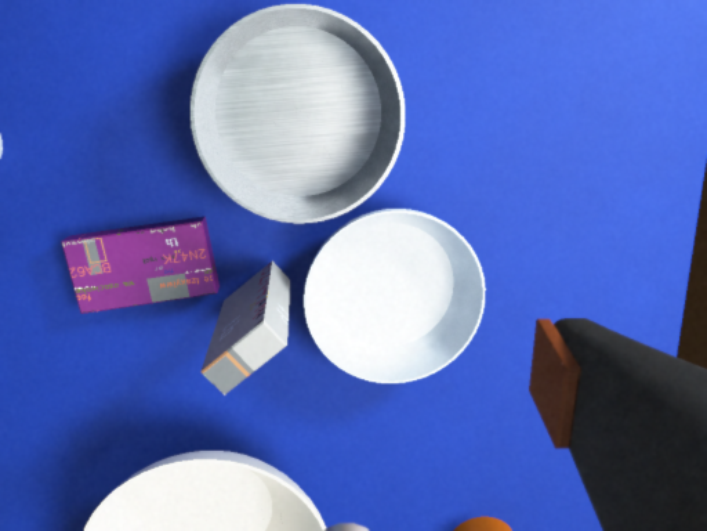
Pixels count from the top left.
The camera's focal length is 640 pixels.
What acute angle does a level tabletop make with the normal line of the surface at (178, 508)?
90°

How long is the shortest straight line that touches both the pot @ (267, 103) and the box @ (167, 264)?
2.8 centimetres

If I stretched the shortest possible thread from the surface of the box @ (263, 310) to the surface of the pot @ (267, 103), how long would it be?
3.2 centimetres

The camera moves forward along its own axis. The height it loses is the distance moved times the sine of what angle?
73°

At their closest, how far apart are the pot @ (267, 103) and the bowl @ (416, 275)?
1.0 centimetres

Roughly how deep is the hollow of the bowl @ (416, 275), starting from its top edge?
2.4 centimetres

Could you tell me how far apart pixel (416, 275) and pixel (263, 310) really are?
11.1 centimetres

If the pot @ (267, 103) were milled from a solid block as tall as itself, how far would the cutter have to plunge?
3.5 centimetres

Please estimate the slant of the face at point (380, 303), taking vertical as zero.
90°

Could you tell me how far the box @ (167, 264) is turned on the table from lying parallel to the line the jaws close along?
7°

